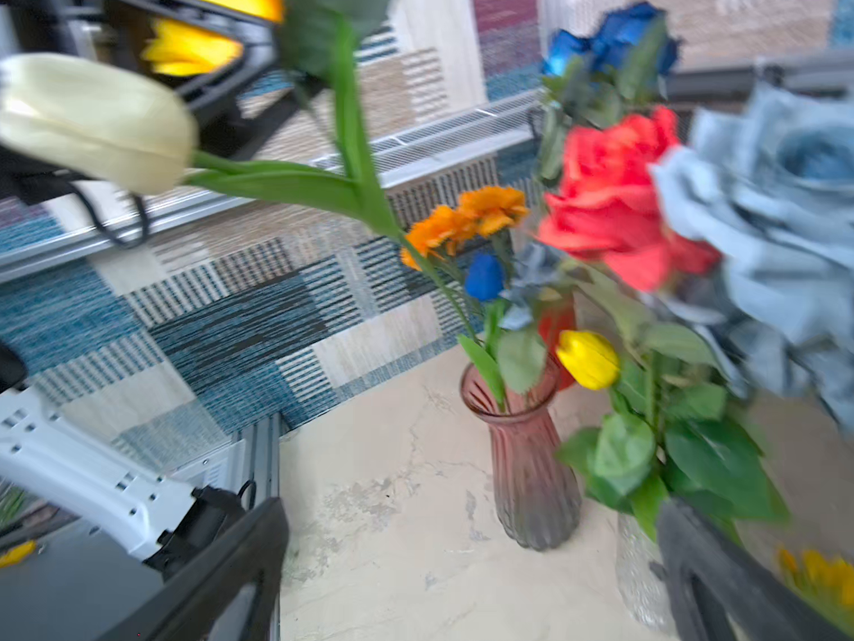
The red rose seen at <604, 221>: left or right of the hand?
Confirmed: right.
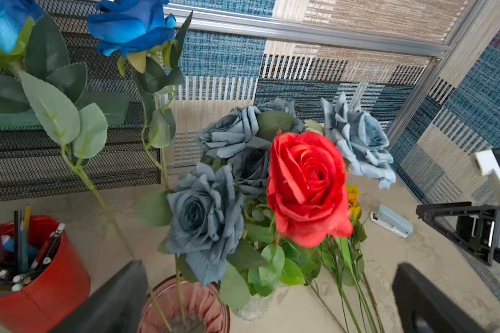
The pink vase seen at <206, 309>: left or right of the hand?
Confirmed: left.
